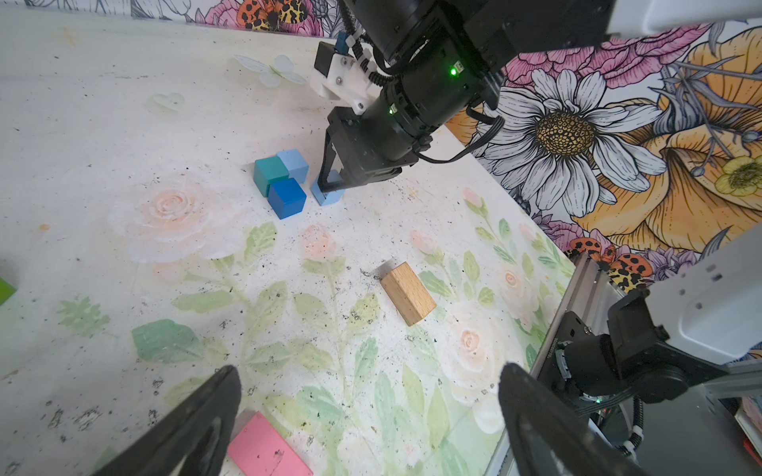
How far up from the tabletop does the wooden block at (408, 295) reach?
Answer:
2.9 cm
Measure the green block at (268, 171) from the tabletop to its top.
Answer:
3.1 cm
